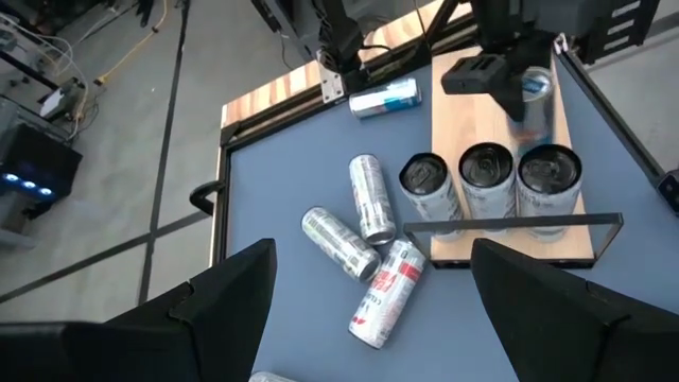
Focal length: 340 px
**What's farther from the viewpoint: the surface at <23, 46> or the surface at <549, 333>?**
surface at <23, 46>

**Depth-wise, the surface at <627, 224> or the surface at <305, 141>: which comes first?**
surface at <627, 224>

**So how far is the surface at <137, 117> from the surface at <549, 333> in metres?**
3.48

**From where the camera stands, is the surface at <63, 315> or the surface at <424, 213> closer?**
surface at <424, 213>

**Tell me how far into the scene the surface at <137, 117> sits, measured from the camera. Measure in metres.**
2.96

**I need the actual distance from the surface at <23, 46> to the surface at <627, 224>, not the on-screen one. Measure in metres.**
5.15

**Checking: how far is the surface at <63, 315> from the surface at <424, 213> in metres?**
2.71

